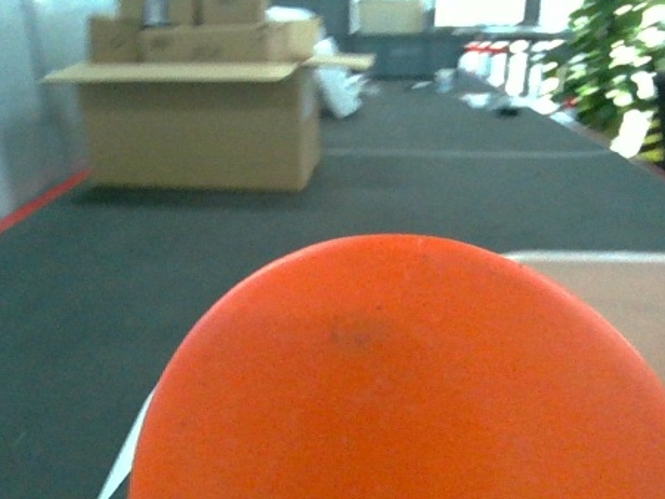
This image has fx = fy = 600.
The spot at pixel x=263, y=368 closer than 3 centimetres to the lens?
No.
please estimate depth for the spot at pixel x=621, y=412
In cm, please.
6.6 centimetres.
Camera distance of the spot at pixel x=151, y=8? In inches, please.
45.6 inches.
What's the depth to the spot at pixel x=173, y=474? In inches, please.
2.6 inches.
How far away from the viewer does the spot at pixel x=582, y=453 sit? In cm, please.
6.4 centimetres.
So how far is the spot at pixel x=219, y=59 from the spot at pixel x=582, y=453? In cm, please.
116.5 centimetres.
